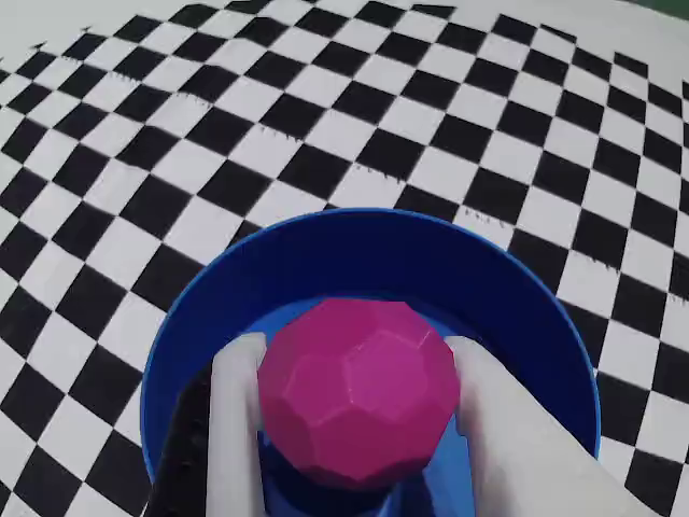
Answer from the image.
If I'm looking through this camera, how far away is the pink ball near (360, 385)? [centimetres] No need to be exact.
9cm.
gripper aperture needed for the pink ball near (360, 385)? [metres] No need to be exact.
0.03m.
